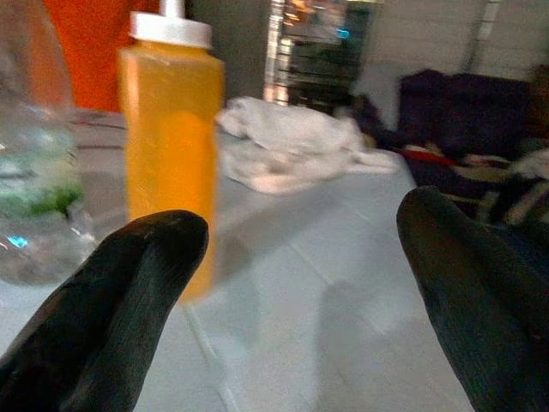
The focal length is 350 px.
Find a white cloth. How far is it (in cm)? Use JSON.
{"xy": [283, 149], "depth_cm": 46.5}
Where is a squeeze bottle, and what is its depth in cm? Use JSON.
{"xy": [170, 77], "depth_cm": 16.0}
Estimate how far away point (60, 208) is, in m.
0.203
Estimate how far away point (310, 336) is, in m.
0.206
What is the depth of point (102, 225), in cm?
28.8
